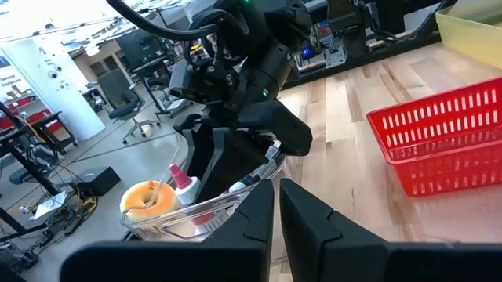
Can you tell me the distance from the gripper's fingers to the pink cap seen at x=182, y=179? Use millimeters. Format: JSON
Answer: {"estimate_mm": 149}
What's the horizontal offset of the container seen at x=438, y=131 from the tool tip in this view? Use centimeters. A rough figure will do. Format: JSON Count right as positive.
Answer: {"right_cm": 21}
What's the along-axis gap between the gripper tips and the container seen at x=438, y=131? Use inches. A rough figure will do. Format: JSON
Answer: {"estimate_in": 8}
